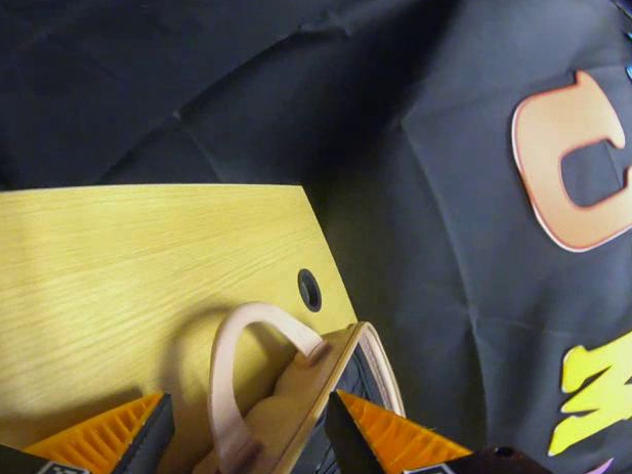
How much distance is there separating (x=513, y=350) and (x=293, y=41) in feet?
1.945

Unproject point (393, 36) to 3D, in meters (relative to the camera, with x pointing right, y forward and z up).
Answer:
(0.120, 0.357, 0.311)

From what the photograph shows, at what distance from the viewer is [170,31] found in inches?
12.05

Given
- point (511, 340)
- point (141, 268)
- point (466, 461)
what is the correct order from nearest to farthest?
point (466, 461) → point (141, 268) → point (511, 340)

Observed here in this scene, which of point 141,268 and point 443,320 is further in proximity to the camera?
point 443,320

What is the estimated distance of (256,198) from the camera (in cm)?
29.6

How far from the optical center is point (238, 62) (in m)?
0.374

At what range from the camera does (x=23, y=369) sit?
68mm

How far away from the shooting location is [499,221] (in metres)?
0.390

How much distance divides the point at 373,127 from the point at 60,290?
1.336ft

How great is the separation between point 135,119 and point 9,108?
229 millimetres

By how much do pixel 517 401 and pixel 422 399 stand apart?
0.595ft

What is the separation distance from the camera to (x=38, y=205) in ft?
0.315

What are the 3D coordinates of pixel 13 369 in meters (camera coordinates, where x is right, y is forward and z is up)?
(-0.100, 0.064, -0.050)

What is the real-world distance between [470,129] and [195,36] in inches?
14.90

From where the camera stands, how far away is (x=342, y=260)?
18.38 inches

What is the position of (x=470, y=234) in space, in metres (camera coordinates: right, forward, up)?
(0.209, 0.402, 0.006)

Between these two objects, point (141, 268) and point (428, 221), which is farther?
point (428, 221)

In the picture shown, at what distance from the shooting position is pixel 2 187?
356 mm

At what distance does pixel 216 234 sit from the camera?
0.213 metres

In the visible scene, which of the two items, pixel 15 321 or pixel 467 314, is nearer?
pixel 15 321

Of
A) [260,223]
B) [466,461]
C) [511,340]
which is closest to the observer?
[466,461]

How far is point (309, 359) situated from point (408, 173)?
30.7 cm
